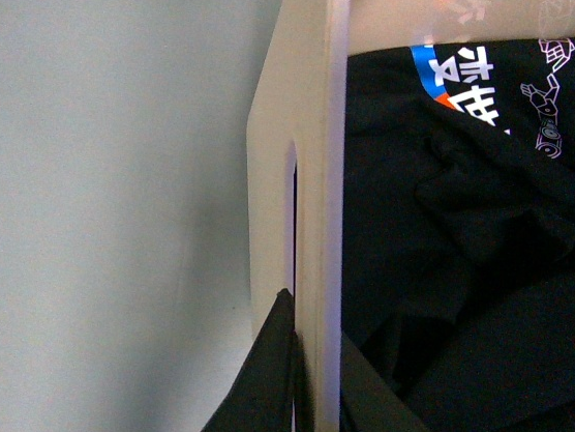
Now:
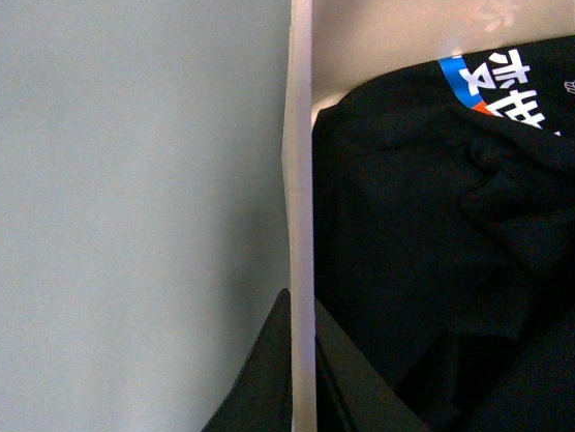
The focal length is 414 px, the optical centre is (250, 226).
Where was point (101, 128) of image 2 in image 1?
[36, 31]
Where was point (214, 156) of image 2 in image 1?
[138, 71]
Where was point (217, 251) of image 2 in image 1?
[131, 152]
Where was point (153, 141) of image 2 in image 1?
[84, 50]
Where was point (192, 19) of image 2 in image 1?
out of view
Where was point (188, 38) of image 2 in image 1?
out of view
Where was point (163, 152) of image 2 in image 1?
[92, 61]
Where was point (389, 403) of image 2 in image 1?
on the gripper
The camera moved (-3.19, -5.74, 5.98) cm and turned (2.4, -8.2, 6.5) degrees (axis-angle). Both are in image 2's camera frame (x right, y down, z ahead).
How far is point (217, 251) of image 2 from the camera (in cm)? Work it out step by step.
In image 1: (131, 152)
Lens distortion: small
Corrected for the turn = (131, 152) rotated by (-2.4, 8.2, -6.5) degrees = (187, 182)
Parallax in y = 182 - 251 = -69 px
Pixels from centre = 182 - 226 = -44 px
Depth = (focal length * move down - pixels from centre * move ahead) / parallax = (414 * (-5.74) - (-44) * 5.98) / (-69) = (-2376.36 - (-263.12)) / (-69) = -2113.24 / (-69) = 30.6 cm
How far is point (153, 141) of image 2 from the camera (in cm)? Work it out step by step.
In image 1: (84, 50)
Lens distortion: small
Corrected for the turn = (84, 50) rotated by (-2.4, 8.2, -6.5) degrees = (135, 93)
Parallax in y = 93 - 141 = -48 px
Pixels from centre = 93 - 226 = -133 px
Depth = (focal length * move down - pixels from centre * move ahead) / parallax = (414 * (-5.74) - (-133) * 5.98) / (-48) = (-2376.36 - (-795.34)) / (-48) = -1581.02 / (-48) = 32.9 cm
